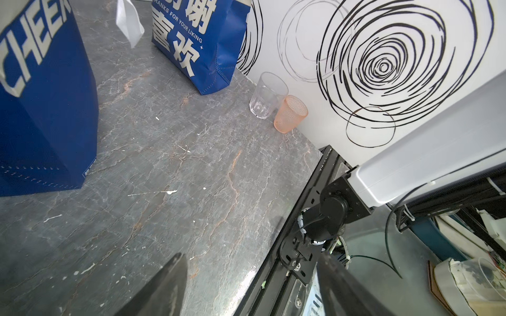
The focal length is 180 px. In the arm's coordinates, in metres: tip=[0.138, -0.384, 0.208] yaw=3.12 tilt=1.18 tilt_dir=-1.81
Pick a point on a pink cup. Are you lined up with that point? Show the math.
Pink cup: at (290, 114)
Where the gripper would land, going straight down: (182, 286)
Offset right in the picture: about 0.177 m
Offset up in the picture: about 0.345 m
Picture right, in the arm's axes = (cos(yaw), sin(yaw)) = (cos(3.12), sin(3.12)) = (-1.000, 0.022)
Picture up, in the arm's axes = (-sin(yaw), cos(yaw)) = (-0.022, -1.000)
Move = offset right * picture right + offset up * picture up = 0.177 * (-1.000, 0.022) + 0.345 * (-0.022, -1.000) = (-0.185, -0.341) m
Target = tip + move = (0.138, -0.384) + (-0.185, -0.341) = (-0.047, -0.725) m
Length of the move = sqrt((-0.185)^2 + (-0.341)^2) = 0.388 m
Lined up (within 0.02 m)? 0.388 >= 0.02, so no
